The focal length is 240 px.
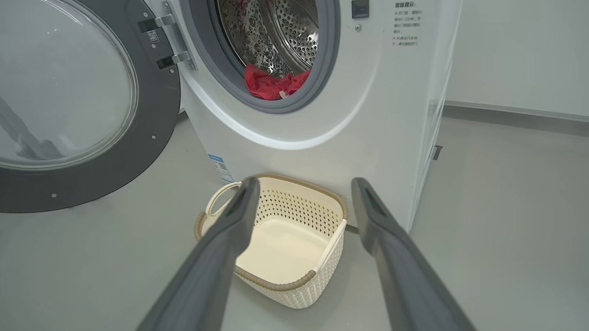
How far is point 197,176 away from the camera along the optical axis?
880 mm

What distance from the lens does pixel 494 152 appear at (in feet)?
2.262

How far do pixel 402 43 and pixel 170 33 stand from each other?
0.438 m

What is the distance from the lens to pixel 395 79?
0.315 metres

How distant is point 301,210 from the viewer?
22.26 inches

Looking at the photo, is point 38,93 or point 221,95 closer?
point 38,93

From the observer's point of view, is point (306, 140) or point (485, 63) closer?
point (306, 140)

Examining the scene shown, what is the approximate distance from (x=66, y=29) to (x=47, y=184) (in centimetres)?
26.1

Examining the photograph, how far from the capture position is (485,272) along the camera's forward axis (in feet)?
1.403

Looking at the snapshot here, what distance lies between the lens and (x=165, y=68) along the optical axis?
48.9 cm

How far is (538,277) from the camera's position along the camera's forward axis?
15.63 inches

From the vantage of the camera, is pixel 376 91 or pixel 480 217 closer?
pixel 376 91

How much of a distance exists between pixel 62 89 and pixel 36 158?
0.126 m

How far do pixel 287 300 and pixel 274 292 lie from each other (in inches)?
1.32

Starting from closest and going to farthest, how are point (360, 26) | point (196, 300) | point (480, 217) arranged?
point (196, 300) < point (360, 26) < point (480, 217)

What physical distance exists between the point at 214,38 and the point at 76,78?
25.6cm

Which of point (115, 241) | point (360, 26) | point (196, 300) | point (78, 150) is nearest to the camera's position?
point (196, 300)

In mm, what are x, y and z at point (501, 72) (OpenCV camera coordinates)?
(612, -275, 683)

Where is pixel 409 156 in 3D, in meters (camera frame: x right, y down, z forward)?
(0.180, -0.014, 0.366)

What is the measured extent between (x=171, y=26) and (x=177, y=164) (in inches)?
24.71

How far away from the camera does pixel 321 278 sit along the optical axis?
39.9 cm

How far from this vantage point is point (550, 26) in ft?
1.872

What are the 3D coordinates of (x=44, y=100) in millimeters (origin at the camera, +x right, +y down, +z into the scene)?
(-421, -110, 384)
